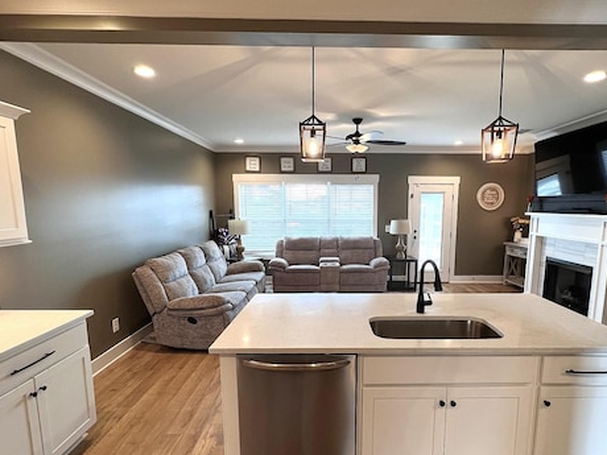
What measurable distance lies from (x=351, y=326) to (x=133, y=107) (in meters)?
3.73

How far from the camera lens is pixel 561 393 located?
166 centimetres

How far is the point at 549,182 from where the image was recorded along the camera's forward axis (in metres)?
5.10

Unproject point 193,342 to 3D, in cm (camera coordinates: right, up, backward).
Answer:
(-118, -126, -387)

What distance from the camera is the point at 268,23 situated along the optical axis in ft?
7.02

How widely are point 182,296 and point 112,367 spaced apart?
3.13 ft

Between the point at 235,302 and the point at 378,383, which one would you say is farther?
the point at 235,302

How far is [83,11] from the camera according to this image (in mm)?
2216

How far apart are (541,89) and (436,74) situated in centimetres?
123

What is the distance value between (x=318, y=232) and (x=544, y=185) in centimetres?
405

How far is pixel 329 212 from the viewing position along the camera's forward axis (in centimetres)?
725

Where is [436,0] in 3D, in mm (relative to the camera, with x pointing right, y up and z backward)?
(768, 1288, -2063)

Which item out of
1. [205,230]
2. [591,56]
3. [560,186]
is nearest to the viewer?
[591,56]

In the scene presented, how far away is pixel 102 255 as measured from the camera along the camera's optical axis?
3.65 metres

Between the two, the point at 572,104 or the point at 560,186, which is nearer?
the point at 572,104

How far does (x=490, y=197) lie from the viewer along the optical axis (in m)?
6.91

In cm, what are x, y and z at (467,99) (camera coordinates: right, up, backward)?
(180, 138, -382)

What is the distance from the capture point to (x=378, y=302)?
7.98 feet

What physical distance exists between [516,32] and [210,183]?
5.87 m

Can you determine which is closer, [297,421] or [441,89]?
[297,421]

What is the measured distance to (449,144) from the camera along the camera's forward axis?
6.63 metres

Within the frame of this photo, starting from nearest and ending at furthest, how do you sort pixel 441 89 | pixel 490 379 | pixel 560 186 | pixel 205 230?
pixel 490 379 → pixel 441 89 → pixel 560 186 → pixel 205 230

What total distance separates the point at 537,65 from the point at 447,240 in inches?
181
